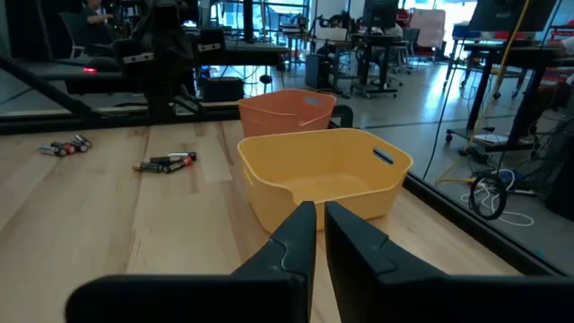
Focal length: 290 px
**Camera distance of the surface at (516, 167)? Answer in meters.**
2.38 m

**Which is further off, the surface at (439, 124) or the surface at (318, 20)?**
the surface at (318, 20)

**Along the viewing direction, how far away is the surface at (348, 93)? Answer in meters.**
4.71 m

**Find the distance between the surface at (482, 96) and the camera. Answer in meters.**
2.92 m

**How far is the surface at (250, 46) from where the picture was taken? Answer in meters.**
1.05 m

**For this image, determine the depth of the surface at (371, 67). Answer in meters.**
4.93 m

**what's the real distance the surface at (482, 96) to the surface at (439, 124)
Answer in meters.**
0.59 m

